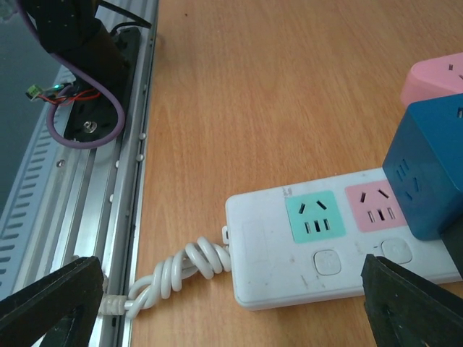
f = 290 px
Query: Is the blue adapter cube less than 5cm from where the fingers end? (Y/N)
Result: N
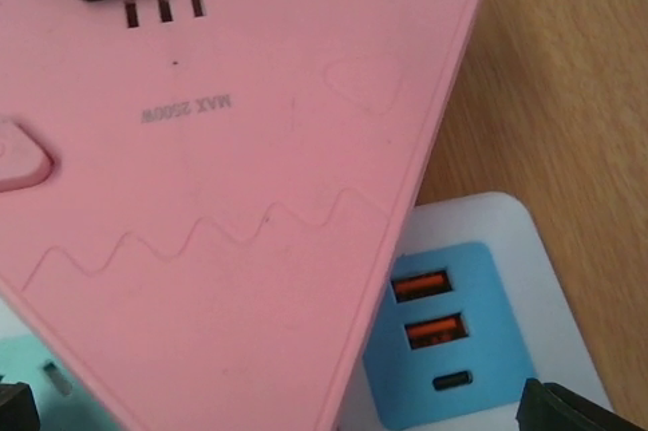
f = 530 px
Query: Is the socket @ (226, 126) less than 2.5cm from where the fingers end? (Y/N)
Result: N
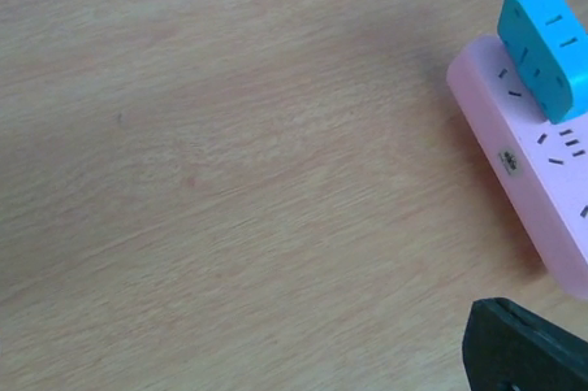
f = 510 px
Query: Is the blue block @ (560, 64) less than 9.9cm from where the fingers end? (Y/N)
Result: N
